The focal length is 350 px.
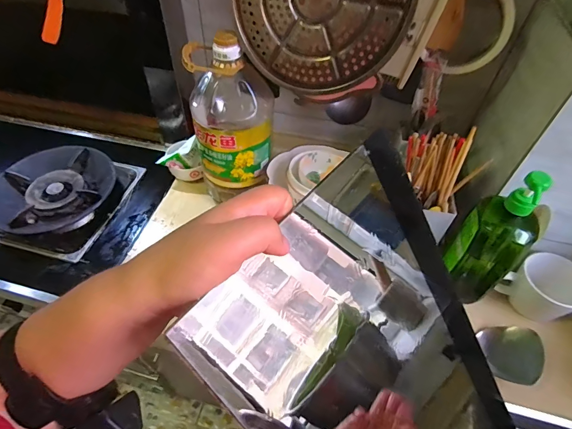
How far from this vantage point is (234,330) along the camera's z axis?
2.635 feet

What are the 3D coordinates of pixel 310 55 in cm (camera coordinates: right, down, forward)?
(3.7, -24.4, 53.9)

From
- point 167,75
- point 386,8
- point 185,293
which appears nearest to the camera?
point 185,293

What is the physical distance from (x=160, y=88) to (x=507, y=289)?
37.96 inches

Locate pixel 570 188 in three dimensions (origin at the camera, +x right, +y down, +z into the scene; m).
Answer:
(0.428, -0.040, 0.549)

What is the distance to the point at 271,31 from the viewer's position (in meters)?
0.540

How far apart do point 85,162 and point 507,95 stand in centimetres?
91.0

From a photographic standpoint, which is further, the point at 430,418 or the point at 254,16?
the point at 430,418

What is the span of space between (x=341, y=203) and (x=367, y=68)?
1.450 feet

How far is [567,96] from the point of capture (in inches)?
17.86

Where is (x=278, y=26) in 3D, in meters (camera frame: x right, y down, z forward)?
(-0.013, -0.286, 0.532)

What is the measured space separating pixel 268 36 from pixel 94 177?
53.9cm

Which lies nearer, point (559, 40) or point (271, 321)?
point (559, 40)

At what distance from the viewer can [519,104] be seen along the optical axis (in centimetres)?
57.5

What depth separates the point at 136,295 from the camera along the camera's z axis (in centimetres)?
21.4

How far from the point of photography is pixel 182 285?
0.207 m

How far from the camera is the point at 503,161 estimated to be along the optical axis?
0.592m

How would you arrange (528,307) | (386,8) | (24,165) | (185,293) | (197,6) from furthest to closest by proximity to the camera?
(24,165)
(197,6)
(528,307)
(386,8)
(185,293)

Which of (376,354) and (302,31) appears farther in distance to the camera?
(376,354)

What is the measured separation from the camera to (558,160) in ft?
1.682

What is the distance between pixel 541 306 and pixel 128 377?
4.147ft

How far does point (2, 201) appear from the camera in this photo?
2.562 feet

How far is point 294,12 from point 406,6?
15.5cm
